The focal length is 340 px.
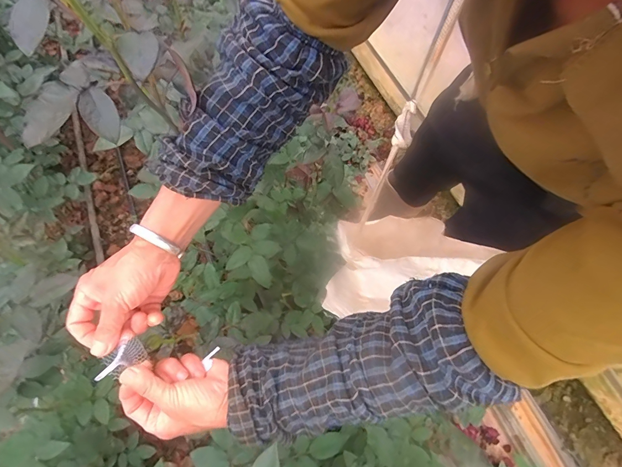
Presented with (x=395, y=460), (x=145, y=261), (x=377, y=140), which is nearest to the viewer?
(x=145, y=261)

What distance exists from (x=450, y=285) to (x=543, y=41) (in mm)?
174

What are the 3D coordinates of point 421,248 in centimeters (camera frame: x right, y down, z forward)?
(18.2, 2.5, 55.2)

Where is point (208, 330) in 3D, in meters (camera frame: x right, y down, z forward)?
(-0.143, 0.135, 0.468)

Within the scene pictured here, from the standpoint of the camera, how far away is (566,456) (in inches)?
36.61

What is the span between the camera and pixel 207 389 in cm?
31.4

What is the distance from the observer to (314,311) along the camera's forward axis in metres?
0.803

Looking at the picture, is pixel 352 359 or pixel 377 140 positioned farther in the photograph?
pixel 377 140

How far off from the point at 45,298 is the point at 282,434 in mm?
291

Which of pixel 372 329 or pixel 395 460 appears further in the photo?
pixel 395 460

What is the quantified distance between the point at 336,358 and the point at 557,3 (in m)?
0.284

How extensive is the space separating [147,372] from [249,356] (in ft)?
0.306

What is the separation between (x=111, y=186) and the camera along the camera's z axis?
3.480ft

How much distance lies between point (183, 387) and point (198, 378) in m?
0.018

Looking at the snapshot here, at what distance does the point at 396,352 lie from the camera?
0.264m

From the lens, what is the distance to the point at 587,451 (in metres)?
0.917

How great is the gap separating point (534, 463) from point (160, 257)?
43.19 inches

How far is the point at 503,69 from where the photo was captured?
0.184 m

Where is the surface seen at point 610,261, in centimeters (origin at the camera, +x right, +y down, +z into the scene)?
(14.6, 1.4, 16.3)

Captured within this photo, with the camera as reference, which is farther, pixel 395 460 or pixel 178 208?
pixel 395 460

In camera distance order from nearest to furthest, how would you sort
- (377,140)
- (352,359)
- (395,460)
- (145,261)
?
(352,359)
(145,261)
(395,460)
(377,140)

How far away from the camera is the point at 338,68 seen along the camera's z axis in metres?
0.300

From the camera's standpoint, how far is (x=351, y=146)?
131.9cm
